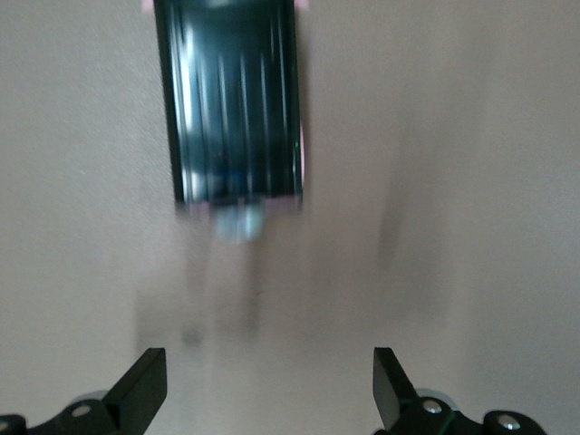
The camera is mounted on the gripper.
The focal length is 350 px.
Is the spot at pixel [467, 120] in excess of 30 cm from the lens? No.
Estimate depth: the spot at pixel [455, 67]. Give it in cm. 16.6 cm from the camera.
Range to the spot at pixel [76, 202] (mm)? It's about 155 mm away.
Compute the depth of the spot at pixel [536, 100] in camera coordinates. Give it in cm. The depth is 17.3 cm.
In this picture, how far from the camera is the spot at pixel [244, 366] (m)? Maybe 0.178 m.
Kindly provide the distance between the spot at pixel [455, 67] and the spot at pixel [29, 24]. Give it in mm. 186 mm
